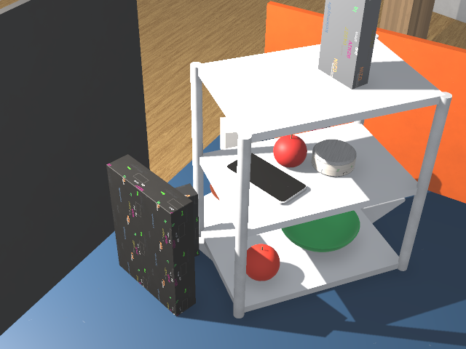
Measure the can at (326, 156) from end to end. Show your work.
Actual size ~ 8.3 cm
Edges: (311, 155), (355, 160)
Size in the image = sqrt((355 - 311)**2 + (160 - 155)**2) = 44 px
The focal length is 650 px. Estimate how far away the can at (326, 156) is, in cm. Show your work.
Depth = focal length * actual size / size in the image = 650 * 8.3 / 44 = 122.6 cm
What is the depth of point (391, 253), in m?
1.37
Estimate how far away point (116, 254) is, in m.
1.37
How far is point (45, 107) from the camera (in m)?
1.56
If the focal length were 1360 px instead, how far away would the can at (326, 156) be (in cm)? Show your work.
Depth = focal length * actual size / size in the image = 1360 * 8.3 / 44 = 256.5 cm
